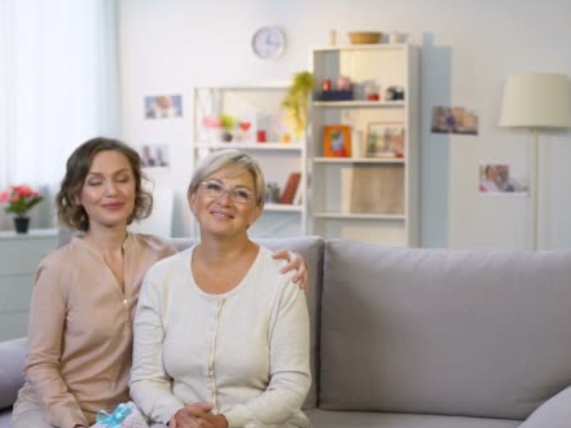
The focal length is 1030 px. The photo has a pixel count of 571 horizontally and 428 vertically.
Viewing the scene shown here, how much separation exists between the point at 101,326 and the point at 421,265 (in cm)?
87

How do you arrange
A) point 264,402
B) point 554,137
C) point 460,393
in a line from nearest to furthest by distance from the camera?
1. point 264,402
2. point 460,393
3. point 554,137

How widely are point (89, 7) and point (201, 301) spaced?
4.60 metres

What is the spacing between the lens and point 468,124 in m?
6.16

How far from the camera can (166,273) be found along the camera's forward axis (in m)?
2.47

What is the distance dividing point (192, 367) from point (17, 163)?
4004 mm

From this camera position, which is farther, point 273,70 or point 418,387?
point 273,70

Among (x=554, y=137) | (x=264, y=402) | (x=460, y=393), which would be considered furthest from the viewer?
(x=554, y=137)

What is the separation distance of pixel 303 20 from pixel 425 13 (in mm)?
781

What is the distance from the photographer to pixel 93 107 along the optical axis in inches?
260

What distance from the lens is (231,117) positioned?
21.2 ft

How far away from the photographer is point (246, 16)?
6616 mm

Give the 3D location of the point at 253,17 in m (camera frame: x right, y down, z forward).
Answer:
(-0.21, -1.26, 6.60)

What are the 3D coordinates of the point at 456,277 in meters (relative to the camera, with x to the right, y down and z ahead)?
(0.46, 0.17, 2.74)

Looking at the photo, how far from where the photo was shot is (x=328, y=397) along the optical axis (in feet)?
9.19

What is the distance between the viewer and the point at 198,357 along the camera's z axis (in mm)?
2353

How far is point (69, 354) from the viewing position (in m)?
2.57

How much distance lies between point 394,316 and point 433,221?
11.7ft

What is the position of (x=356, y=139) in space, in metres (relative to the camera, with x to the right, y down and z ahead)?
(0.43, -0.45, 6.18)

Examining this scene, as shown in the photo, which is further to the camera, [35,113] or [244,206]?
[35,113]

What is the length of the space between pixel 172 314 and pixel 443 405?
0.78 m

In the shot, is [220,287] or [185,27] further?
[185,27]

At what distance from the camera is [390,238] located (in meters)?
6.32
